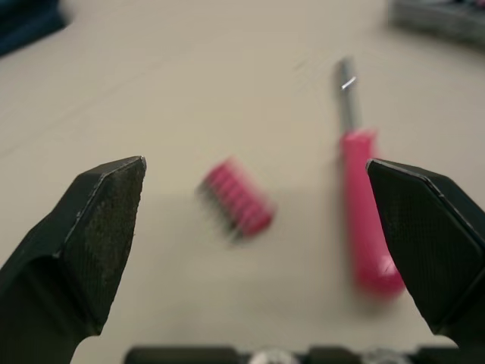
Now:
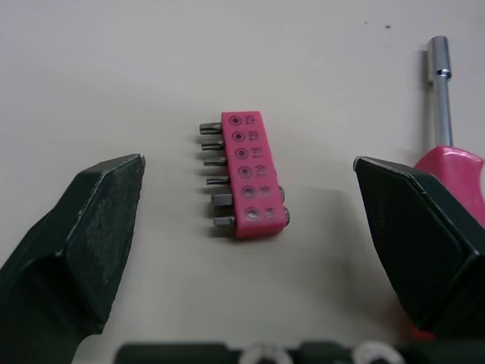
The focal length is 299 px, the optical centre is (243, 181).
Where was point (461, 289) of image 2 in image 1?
on the gripper
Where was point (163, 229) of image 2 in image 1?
[224, 236]
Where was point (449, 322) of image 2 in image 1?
on the gripper
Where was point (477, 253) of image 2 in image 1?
on the gripper
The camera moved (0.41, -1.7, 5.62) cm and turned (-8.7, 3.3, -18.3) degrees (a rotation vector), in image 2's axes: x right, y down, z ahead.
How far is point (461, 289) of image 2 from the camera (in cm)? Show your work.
In image 1: it moves with the camera, so can't triangulate
Depth by eye ~ 5.8 cm
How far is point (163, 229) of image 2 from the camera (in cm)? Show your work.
In image 1: (224, 236)
Lens distortion: small
Corrected for the turn = (224, 236) rotated by (8.7, -3.3, 18.3) degrees = (198, 180)
Parallax in y = 180 - 229 = -49 px
Pixels from centre = 180 - 181 = -1 px
Depth = (focal length * move down - pixels from centre * move ahead) / parallax = (299 * (-1.7) - (-1) * 5.62) / (-49) = (-508.3 - (-5.62)) / (-49) = -502.68 / (-49) = 10.3 cm
